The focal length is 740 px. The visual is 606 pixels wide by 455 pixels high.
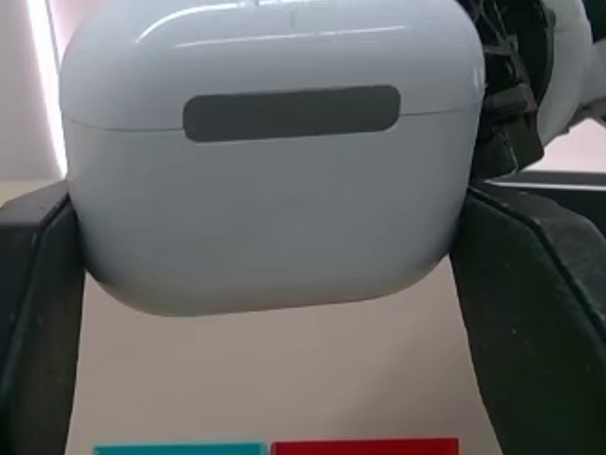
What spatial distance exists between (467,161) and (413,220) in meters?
0.01

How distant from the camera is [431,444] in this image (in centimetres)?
29.2

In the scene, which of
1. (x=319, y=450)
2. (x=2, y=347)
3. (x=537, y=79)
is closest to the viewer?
(x=2, y=347)

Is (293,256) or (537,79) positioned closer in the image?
(293,256)

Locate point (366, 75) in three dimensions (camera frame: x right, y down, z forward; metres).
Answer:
(0.007, -0.017, 0.084)

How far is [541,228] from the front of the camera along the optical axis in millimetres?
83

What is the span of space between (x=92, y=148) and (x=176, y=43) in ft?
0.05

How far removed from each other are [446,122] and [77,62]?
4.4 cm

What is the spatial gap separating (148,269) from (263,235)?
1.5 cm

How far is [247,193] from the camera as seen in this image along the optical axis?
0.09 meters

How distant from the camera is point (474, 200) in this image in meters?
0.10

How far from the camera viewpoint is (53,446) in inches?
2.95

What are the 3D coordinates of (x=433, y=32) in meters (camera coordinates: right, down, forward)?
(0.015, -0.022, 0.084)

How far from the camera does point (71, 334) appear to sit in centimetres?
8.8

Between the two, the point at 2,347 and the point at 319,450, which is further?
the point at 319,450

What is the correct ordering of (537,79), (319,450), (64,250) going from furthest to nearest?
1. (319,450)
2. (537,79)
3. (64,250)

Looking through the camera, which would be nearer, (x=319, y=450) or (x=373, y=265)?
(x=373, y=265)

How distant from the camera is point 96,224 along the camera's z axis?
0.288 feet

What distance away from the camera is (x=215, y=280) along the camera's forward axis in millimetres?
93

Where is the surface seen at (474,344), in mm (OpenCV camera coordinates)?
(21, 14, 96)

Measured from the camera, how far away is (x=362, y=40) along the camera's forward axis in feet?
0.27
